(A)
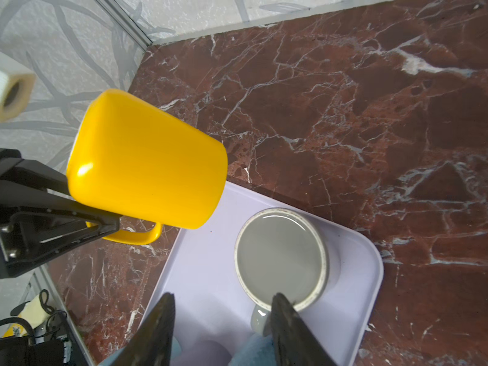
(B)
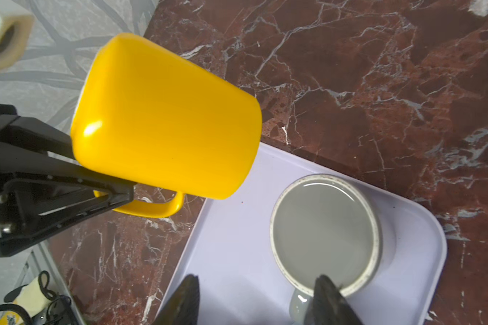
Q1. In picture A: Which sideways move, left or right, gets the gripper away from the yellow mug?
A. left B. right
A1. B

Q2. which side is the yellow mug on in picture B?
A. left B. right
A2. A

